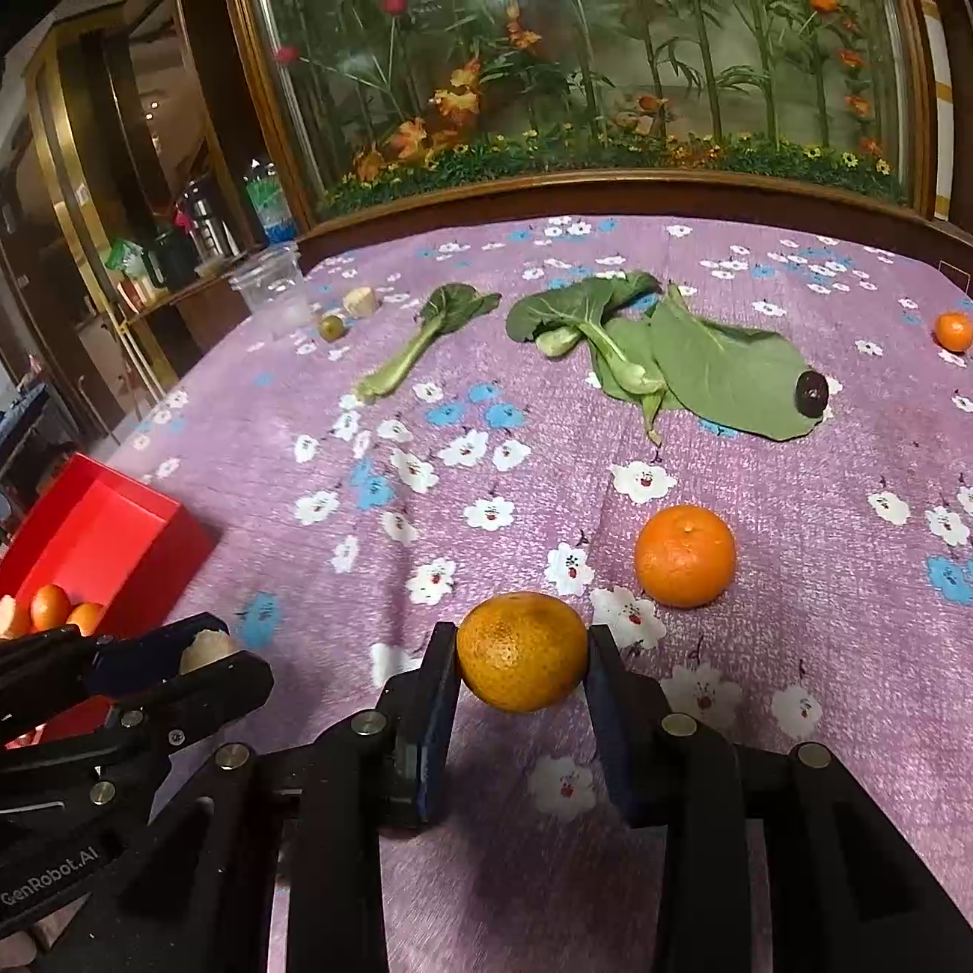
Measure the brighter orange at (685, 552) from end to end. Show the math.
Actual size ≈ 3.3 cm
Edge pixels: (685, 504), (685, 609)
Size in pixels = 609 - 504 = 105 px
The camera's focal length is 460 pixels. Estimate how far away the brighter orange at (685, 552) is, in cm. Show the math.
Distance = focal length × actual size / size in pixels = 460 × 3.3 / 105 = 14.5 cm
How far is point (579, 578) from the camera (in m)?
0.159
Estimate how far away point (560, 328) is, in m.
0.268
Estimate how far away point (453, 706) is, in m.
0.099
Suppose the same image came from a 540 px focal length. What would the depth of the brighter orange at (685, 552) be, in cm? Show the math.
Distance = focal length × actual size / size in pixels = 540 × 3.3 / 105 = 17.0 cm
